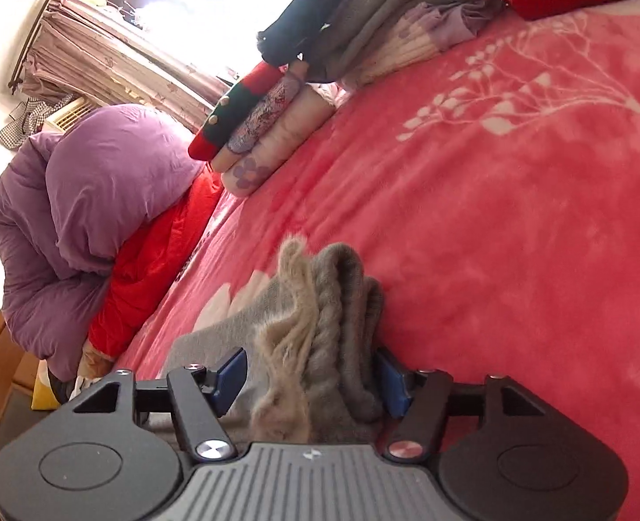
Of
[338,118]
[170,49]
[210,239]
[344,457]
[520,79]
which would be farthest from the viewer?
[170,49]

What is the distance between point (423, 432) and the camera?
6.1 cm

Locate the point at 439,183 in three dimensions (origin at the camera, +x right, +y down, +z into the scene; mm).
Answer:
(68, -44, 174)

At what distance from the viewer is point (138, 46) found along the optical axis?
152.2 cm

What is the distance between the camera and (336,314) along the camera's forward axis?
12.5 centimetres

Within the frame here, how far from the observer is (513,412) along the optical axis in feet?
0.228

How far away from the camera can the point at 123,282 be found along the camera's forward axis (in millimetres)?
649

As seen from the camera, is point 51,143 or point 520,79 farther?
point 51,143

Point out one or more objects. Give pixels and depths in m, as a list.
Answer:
- tan fringe (288, 323): 0.126 m
- grey knit garment (336, 315): 0.124 m

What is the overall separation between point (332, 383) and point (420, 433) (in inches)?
2.08

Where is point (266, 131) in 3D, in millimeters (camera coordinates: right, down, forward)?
(-72, -175, 416)

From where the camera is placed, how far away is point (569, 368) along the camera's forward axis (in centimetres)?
7.9

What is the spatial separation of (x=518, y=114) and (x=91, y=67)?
8.183 ft

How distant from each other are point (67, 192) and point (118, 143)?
0.157 m

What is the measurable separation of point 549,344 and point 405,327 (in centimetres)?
6.7

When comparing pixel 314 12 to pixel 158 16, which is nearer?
pixel 314 12

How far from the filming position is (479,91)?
186 millimetres

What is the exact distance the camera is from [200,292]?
0.409 meters
